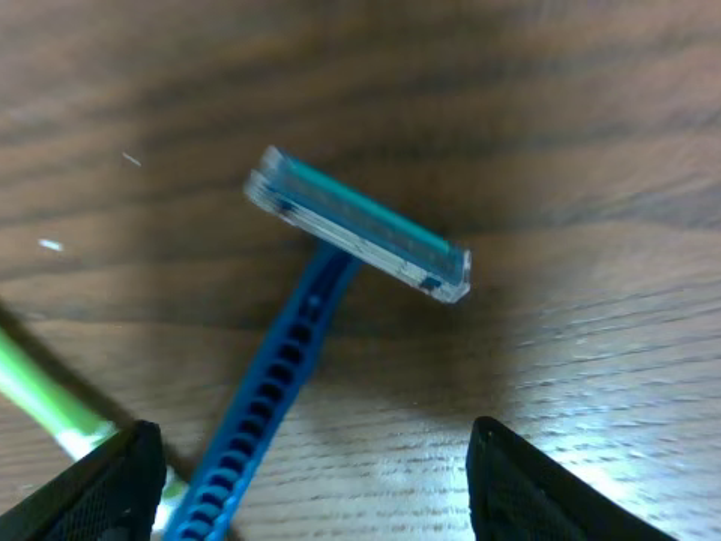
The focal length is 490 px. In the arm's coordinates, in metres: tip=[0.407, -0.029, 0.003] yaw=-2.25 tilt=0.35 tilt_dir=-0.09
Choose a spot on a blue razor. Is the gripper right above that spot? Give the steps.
Blue razor: pixel (367, 235)
Going straight down, the gripper lands at: (314, 402)
Offset right in the image ≈ 0.011 m
Offset up in the image ≈ 0.041 m
Image right, in the arm's axes = (cos(yaw), sin(yaw)) = (cos(-2.25), sin(-2.25)) = (-0.628, -0.778)
Image up, in the arm's axes = (-sin(yaw), cos(yaw)) = (0.778, -0.628)
Move = offset right × image right + offset up × image up = 0.011 × (-0.628, -0.778) + 0.041 × (0.778, -0.628) = (0.025, -0.034) m
Goal = tip + move = (0.407, -0.029) + (0.025, -0.034) = (0.432, -0.063) m
Distance to move = √(0.025² + (-0.034)²) = 0.042 m
Lined up (within 0.02 m)? 0.042 ≥ 0.02, so no
